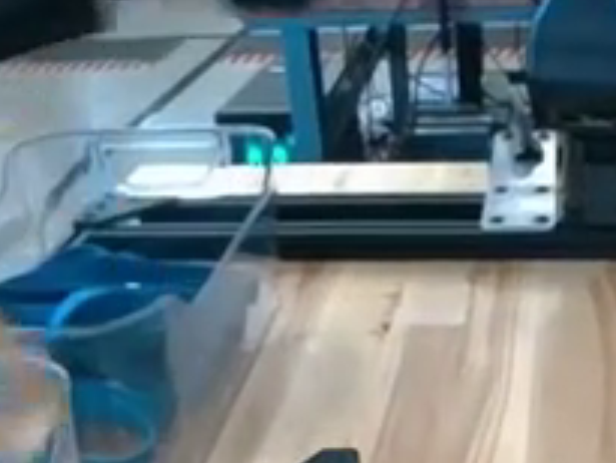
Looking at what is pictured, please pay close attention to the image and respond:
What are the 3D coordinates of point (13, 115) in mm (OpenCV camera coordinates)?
(-1186, -463, 4305)

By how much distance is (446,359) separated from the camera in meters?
0.548

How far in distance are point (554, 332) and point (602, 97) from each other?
145 mm

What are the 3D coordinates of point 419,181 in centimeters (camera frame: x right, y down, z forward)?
(9.0, -3.8, 77.2)

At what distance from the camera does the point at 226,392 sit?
0.547 metres

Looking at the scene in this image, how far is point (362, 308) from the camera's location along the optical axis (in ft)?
2.026

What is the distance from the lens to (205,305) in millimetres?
525

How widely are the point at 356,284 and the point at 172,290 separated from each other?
0.518 feet

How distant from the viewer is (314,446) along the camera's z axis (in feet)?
1.604

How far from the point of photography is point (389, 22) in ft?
5.637

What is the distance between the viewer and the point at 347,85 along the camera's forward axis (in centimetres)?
212.1

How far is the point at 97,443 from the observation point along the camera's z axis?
48.5cm

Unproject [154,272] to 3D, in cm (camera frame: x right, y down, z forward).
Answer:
(-8.9, 2.6, 60.8)

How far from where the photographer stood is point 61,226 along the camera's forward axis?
2.422ft

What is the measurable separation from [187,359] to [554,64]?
0.916ft

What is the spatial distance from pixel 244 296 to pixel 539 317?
17.8cm
